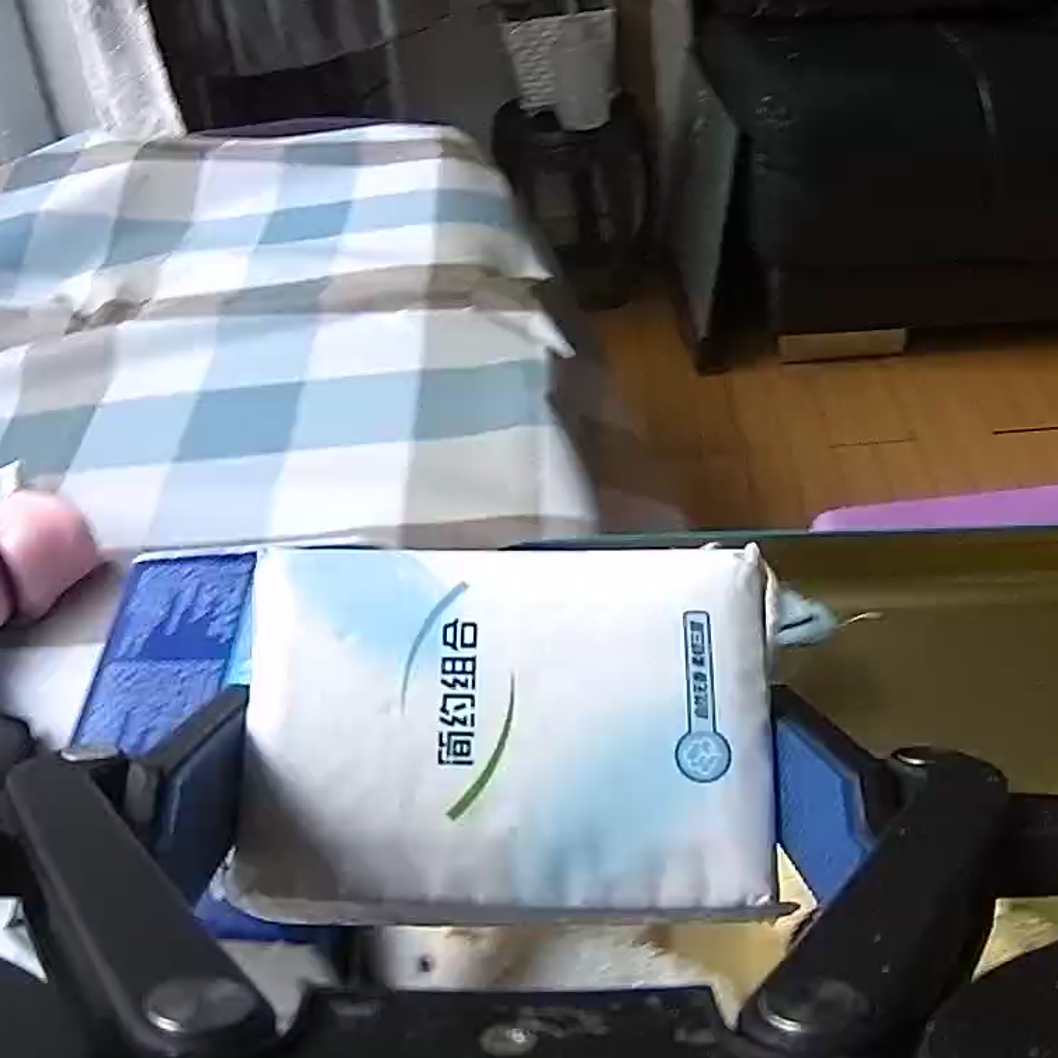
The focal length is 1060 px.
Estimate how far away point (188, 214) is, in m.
0.74
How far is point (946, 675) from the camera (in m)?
0.34
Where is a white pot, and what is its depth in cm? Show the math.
Pixel: (559, 58)
Edges: (516, 77), (615, 66)
Size in pixels = √((615 - 516)² + (77 - 66)²) = 100 px
True size ≈ 11.4 cm
Depth = focal length · true size / size in pixels = 1060 · 11.4 / 100 = 120.8 cm
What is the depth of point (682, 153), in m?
1.23
